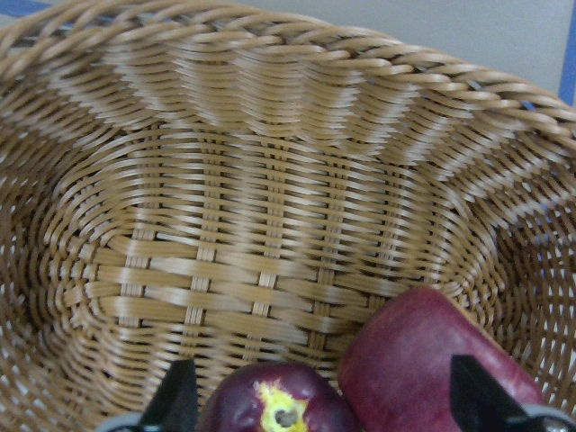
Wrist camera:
**Robot, is the basket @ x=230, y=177 under 2 inches from your finger tips? Return a boolean.**
false

